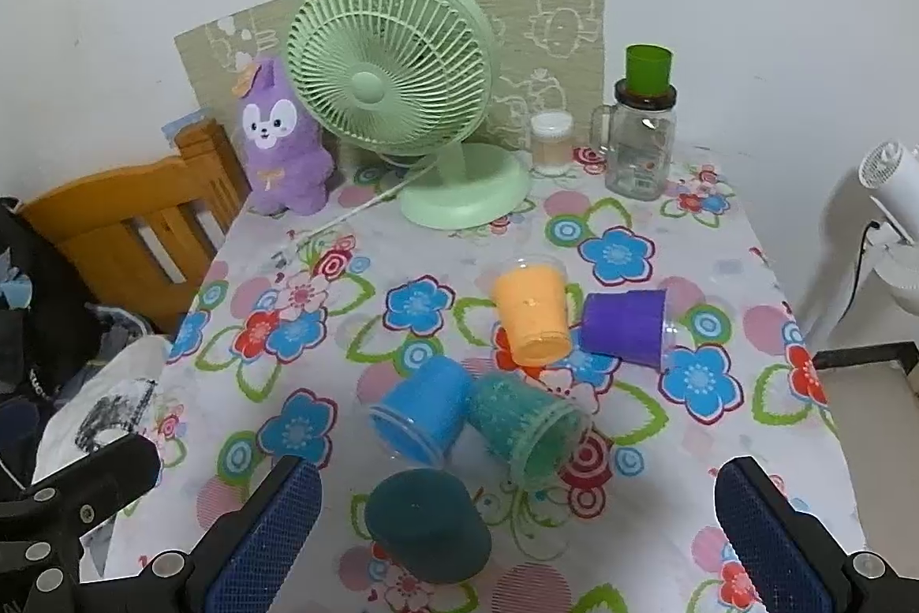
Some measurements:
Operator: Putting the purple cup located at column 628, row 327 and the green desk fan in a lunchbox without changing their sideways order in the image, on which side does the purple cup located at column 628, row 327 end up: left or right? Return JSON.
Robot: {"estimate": "right"}
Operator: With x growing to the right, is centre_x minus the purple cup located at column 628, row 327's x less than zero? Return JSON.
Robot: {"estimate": "yes"}
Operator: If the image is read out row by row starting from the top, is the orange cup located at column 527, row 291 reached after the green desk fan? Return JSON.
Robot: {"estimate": "yes"}
